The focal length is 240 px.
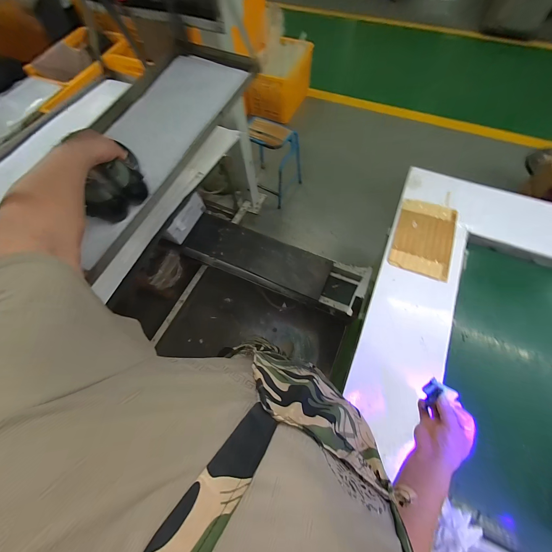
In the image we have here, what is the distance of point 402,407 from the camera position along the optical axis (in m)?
0.642

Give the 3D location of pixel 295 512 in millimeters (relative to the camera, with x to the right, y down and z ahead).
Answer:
(13, 156, 157)

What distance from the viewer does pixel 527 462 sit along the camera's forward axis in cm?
61.7

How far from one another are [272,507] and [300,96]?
289.1cm

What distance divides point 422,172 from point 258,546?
1.164 meters

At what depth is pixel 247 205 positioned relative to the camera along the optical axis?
6.056 ft

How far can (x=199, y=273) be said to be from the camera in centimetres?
161.0

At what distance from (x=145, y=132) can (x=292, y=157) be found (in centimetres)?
114.8

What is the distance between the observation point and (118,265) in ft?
2.861

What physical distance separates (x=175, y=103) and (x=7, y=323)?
2.504ft

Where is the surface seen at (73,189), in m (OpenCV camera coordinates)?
(-0.313, -0.134, 0.368)

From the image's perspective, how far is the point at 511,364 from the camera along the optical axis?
673 millimetres

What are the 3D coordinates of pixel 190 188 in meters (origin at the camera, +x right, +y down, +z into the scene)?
(-0.396, -0.402, 1.097)

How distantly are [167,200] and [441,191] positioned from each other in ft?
3.531

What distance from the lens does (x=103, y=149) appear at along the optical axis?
17.61 inches

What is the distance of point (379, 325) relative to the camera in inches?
28.51

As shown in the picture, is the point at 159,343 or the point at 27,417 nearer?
the point at 27,417

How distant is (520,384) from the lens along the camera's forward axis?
25.76 inches

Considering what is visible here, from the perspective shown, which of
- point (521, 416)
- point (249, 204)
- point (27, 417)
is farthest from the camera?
point (249, 204)

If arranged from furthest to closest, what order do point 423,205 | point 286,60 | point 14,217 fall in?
point 286,60 → point 423,205 → point 14,217

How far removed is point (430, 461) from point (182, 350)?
1.349 metres

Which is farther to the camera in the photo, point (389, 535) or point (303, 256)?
point (303, 256)

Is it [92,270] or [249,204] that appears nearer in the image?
[92,270]
